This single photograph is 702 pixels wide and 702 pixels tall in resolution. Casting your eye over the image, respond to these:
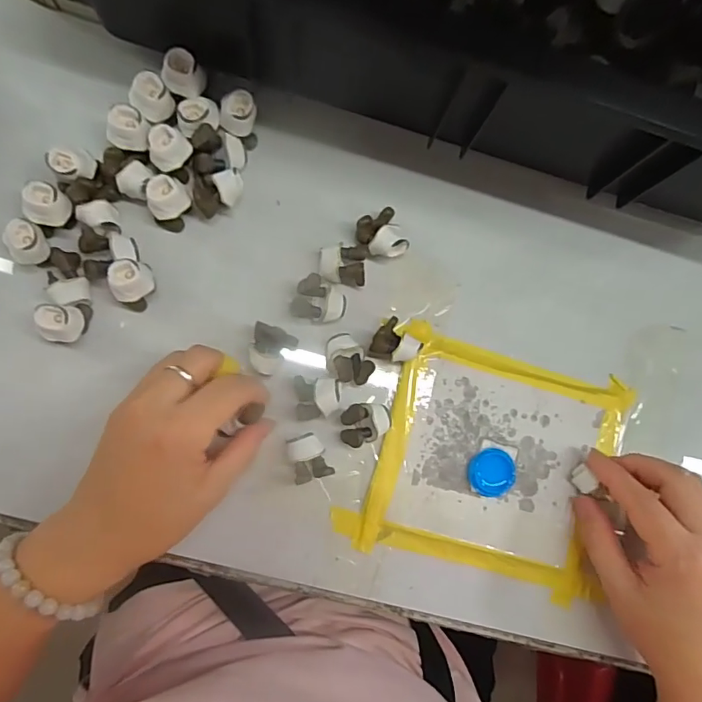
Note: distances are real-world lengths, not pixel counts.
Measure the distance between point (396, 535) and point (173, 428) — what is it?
0.154 meters

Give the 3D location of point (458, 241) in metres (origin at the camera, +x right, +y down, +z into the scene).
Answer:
(0.068, -0.066, 0.331)

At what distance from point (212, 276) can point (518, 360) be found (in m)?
0.198

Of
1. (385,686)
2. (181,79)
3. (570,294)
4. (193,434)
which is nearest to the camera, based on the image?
(193,434)

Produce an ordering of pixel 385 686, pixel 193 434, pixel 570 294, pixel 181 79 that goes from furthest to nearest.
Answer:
pixel 570 294
pixel 181 79
pixel 385 686
pixel 193 434

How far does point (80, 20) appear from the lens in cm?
32.6

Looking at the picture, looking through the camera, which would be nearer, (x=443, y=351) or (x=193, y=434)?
(x=193, y=434)

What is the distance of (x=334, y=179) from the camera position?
326mm

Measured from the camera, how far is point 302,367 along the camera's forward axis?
0.310 m

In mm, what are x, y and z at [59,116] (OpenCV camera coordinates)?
(-174, -136, 325)

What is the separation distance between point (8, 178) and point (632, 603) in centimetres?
42.9

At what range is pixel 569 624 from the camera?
12.18 inches

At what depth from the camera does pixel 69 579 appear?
226 mm

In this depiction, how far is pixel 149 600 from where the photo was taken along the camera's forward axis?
372 mm

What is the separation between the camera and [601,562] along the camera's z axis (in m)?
0.282

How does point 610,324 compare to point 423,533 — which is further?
point 610,324

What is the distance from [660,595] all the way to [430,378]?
0.172 metres

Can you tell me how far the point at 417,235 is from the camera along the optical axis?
0.328 m

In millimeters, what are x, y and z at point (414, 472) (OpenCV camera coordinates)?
(40, 77, 307)

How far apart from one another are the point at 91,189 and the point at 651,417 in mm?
377

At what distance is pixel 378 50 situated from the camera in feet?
1.047

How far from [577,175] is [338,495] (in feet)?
0.800

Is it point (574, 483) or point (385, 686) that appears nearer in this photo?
point (385, 686)
